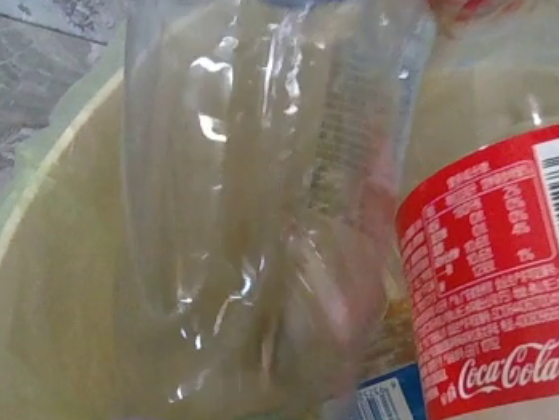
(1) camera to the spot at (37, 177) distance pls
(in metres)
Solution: 0.13 metres
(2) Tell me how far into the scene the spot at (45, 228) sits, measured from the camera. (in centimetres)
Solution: 13 centimetres
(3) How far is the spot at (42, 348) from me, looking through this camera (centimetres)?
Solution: 13 centimetres
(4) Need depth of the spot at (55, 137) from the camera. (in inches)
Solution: 5 inches
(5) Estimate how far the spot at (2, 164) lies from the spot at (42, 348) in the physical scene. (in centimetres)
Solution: 41 centimetres
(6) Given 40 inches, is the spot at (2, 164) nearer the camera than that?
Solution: yes
